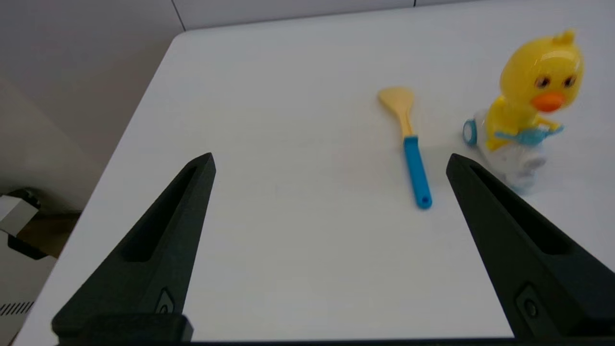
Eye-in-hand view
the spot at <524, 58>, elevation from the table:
10.7 centimeters
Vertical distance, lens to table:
25.7 centimeters
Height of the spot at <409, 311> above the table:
0.0 centimeters
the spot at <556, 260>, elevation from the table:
18.2 centimeters
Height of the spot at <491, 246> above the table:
16.5 centimeters
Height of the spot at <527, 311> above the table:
17.0 centimeters
